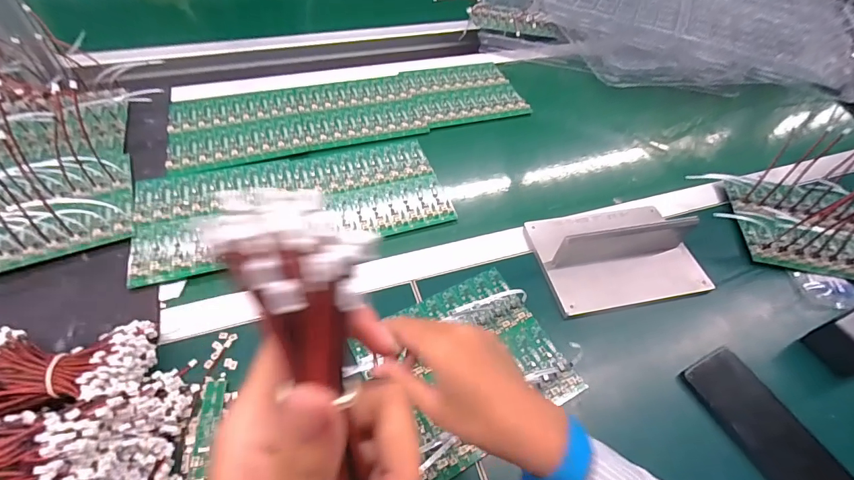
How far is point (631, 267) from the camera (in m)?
0.48
